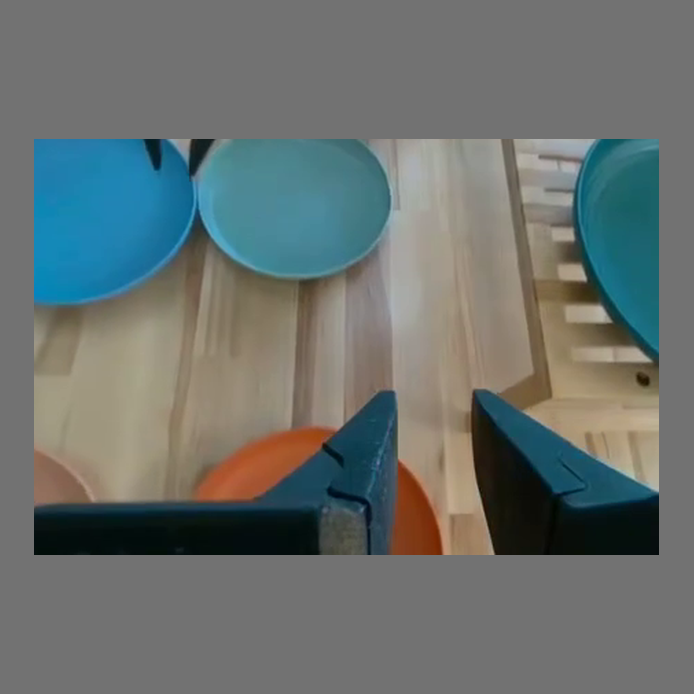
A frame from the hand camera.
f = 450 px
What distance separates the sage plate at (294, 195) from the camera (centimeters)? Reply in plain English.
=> That's 45.4 cm.
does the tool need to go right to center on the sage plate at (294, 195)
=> No.
